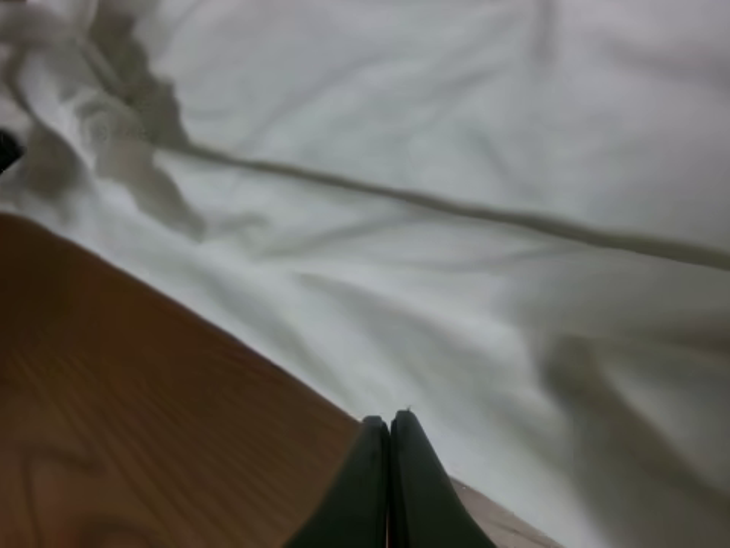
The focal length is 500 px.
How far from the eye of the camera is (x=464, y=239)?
14.9 cm

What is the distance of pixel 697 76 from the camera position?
0.378 ft

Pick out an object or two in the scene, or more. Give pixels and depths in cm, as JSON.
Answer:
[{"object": "table", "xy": [136, 398], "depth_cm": 25.3}, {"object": "shirt", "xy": [590, 152], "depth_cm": 12.9}]

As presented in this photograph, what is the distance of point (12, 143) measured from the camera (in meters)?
0.316

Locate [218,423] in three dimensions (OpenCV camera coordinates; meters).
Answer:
(-0.061, 0.063, 0.210)

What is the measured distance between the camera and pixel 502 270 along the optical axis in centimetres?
14.0

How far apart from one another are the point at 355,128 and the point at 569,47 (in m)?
0.078

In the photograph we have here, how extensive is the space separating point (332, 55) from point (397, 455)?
0.553ft

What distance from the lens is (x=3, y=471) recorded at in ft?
1.127

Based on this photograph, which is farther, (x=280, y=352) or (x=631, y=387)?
(x=280, y=352)

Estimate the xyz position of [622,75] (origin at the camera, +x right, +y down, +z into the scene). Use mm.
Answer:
(68, -52, 126)

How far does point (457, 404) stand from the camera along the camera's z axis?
144mm

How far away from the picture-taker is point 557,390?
126mm

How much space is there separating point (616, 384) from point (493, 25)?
113mm

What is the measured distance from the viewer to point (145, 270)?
264 mm

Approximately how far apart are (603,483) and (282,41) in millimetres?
207

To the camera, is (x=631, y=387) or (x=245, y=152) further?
(x=245, y=152)

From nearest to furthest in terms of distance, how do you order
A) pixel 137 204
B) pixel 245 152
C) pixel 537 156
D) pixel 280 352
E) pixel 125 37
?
pixel 537 156
pixel 280 352
pixel 245 152
pixel 137 204
pixel 125 37
